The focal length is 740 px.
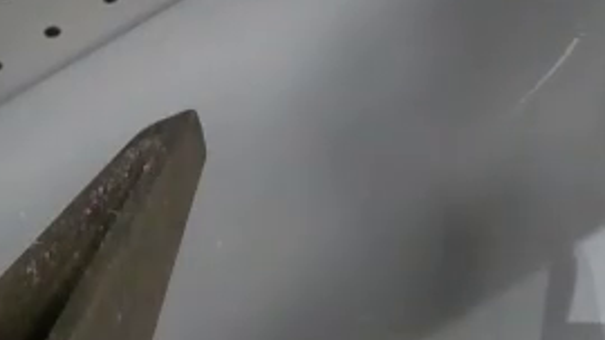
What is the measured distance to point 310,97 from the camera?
234 millimetres

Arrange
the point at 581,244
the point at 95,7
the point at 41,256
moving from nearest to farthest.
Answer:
the point at 41,256 < the point at 581,244 < the point at 95,7

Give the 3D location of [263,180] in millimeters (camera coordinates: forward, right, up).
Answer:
(226, -11, -3)

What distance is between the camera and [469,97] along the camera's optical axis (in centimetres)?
21.7

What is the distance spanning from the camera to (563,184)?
0.196 m

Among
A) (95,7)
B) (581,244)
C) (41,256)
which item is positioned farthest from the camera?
(95,7)

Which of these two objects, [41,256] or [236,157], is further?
[236,157]

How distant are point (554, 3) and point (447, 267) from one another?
9.3cm

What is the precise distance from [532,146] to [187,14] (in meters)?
0.130

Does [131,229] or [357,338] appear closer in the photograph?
[131,229]

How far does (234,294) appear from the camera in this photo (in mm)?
211

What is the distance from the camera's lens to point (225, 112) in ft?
0.792

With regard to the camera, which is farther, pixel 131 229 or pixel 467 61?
pixel 467 61

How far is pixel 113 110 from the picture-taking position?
0.255 metres

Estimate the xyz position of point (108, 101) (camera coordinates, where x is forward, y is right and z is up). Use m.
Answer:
(0.258, -0.063, 0.023)

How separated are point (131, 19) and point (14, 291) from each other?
7.32 inches

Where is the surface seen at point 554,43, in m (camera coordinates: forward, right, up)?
(0.217, 0.077, 0.039)

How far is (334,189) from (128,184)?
11.1cm

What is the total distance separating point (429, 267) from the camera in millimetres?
198

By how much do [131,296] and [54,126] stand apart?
169 mm

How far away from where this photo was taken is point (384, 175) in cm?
21.4

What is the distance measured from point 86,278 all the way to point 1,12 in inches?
6.92

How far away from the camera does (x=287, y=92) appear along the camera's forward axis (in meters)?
0.238
